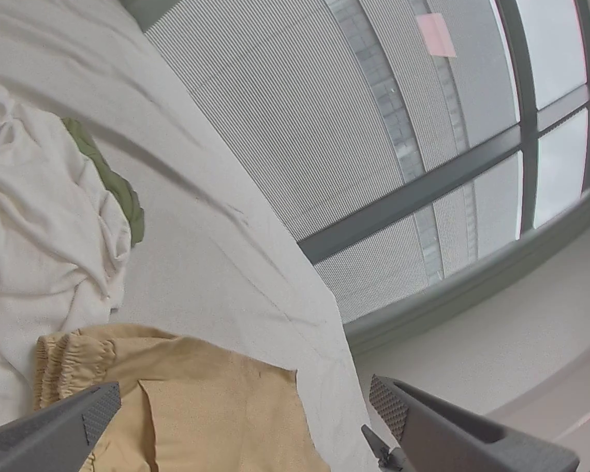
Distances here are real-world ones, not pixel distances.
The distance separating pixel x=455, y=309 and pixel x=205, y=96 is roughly 211.8 cm.
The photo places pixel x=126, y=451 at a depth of 11.1 cm.
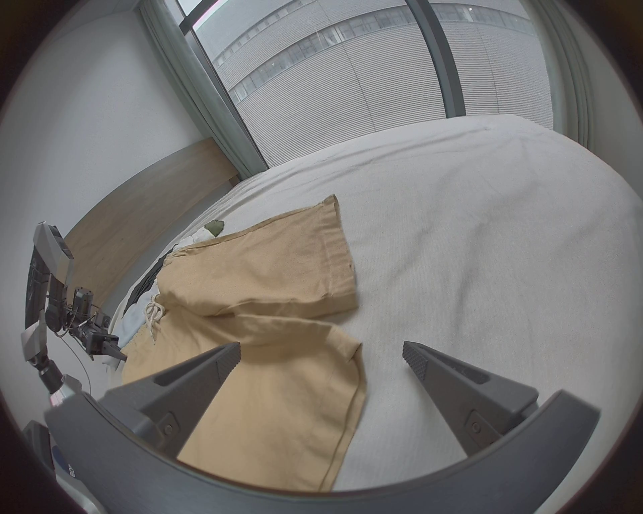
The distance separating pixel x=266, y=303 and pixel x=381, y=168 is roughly 35.2 cm.
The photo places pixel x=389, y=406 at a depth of 7.8 cm.
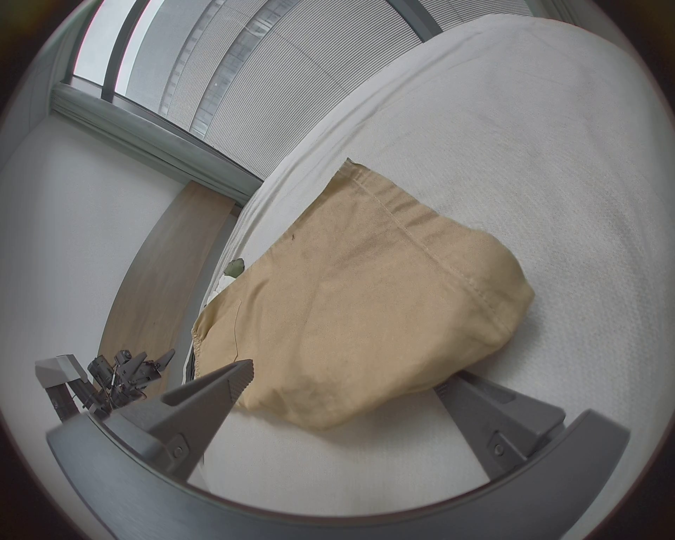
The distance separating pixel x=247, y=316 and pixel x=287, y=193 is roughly 32.4 cm.
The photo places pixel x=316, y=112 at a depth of 82.9 cm.
